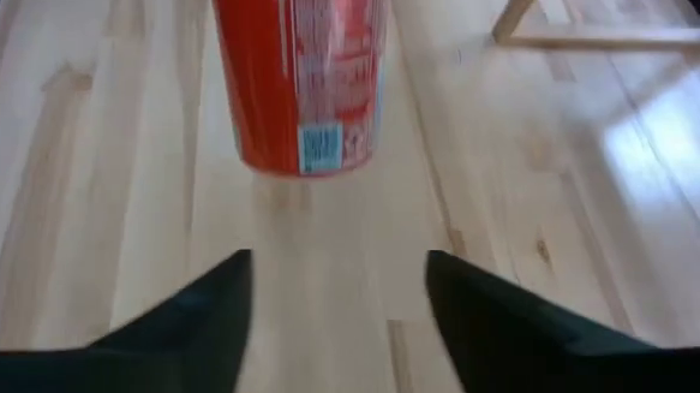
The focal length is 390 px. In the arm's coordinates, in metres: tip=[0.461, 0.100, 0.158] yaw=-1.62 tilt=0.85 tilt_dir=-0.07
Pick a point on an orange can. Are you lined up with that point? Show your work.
Orange can: at (300, 36)
Where the gripper would land if it went straight down: (323, 347)
Offset right in the image ≈ -0.016 m
Offset up in the image ≈ 0.073 m
Image right, in the arm's axes = (cos(yaw), sin(yaw)) = (cos(-1.62), sin(-1.62)) = (-0.049, -0.999)
Image up, in the arm's axes = (-sin(yaw), cos(yaw)) = (0.999, -0.049)
Move = offset right × image right + offset up × image up = -0.016 × (-0.049, -0.999) + 0.073 × (0.999, -0.049) = (0.074, 0.012) m
Goal = tip + move = (0.461, 0.100) + (0.074, 0.012) = (0.535, 0.112) m
Distance to move = √(0.074² + 0.012²) = 0.075 m
Lined up (within 0.02 m)? 0.075 ≥ 0.02, so no
